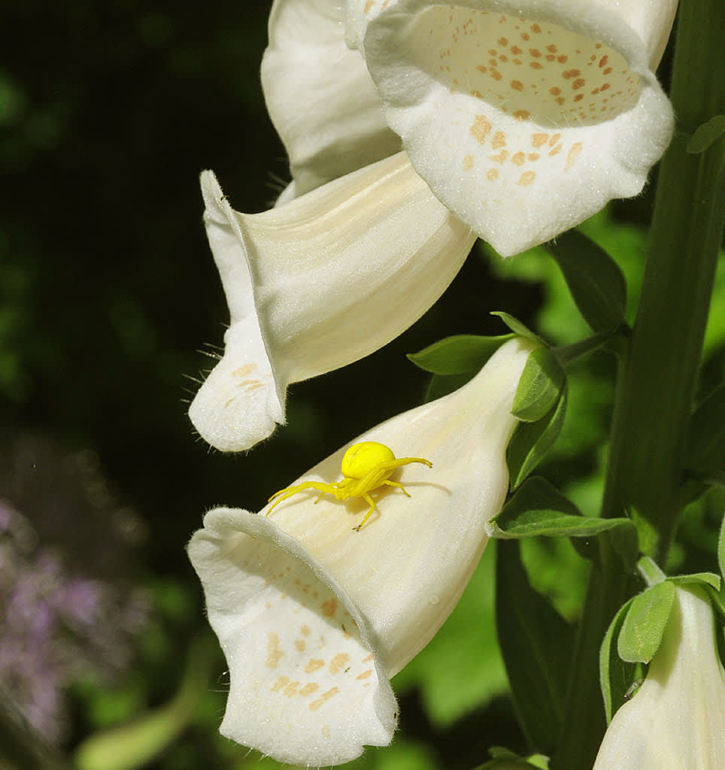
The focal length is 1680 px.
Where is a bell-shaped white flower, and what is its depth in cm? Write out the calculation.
Location: (355, 582)
Edge pixels: (232, 736), (531, 342)
Apparent size = √((531 - 232)² + (736 - 342)²) = 495 px
Real size ≈ 5.3 cm
Depth = focal length × real size / apparent size = 1680 × 5.3 / 495 = 18.0 cm
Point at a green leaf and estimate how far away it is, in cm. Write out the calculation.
Location: (532, 649)
Edge pixels: (510, 543), (552, 747)
Apparent size = √((552 - 510)² + (747 - 543)²) = 208 px
Real size ≈ 2.8 cm
Depth = focal length × real size / apparent size = 1680 × 2.8 / 208 = 22.6 cm
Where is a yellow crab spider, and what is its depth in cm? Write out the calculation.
Location: (356, 475)
Edge pixels: (267, 510), (428, 459)
Apparent size = √((428 - 267)² + (510 - 459)²) = 169 px
Real size ≈ 1.8 cm
Depth = focal length × real size / apparent size = 1680 × 1.8 / 169 = 17.9 cm
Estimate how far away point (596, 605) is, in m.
0.201
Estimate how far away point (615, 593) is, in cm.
19.8
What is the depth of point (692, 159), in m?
0.181
